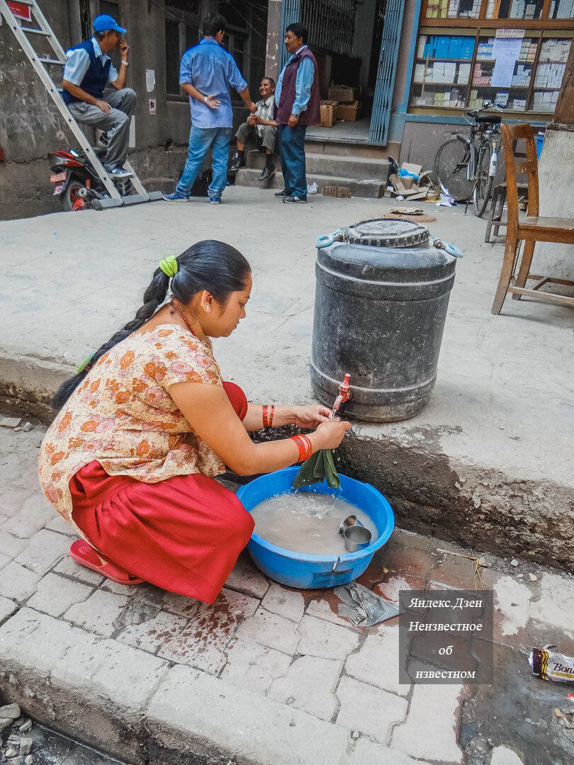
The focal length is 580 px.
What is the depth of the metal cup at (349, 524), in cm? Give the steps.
Endpoints: (338, 533), (360, 521)
Physical span ≈ 9.7 cm
Apparent span = sqrt((360 - 338)^2 + (533 - 521)^2) = 25 px
Distance = focal length * physical span / apparent span = 580 * 9.7 / 25 = 225.0 cm
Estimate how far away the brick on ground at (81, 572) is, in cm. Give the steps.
Endpoints: (59, 561), (97, 586)
Physical span ≈ 16.5 cm
Apparent span = sqrt((97 - 59)^2 + (586 - 561)^2) = 45 px
Distance = focal length * physical span / apparent span = 580 * 16.5 / 45 = 212.7 cm
